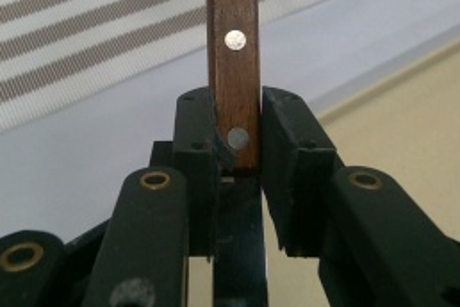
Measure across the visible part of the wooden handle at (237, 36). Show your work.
Physical size ≈ 1.3 cm
Endpoints: (209, 38), (257, 36)
Size in the image = √((257 − 209)² + (38 − 36)²) = 48 px
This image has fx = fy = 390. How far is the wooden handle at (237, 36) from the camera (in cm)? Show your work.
Depth = focal length × physical size / size in the image = 390 × 1.3 / 48 = 10.6 cm
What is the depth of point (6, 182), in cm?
17.3
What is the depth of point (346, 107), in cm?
20.4
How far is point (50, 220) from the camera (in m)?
0.169
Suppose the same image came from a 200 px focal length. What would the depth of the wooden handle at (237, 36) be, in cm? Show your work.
Depth = focal length × physical size / size in the image = 200 × 1.3 / 48 = 5.4 cm
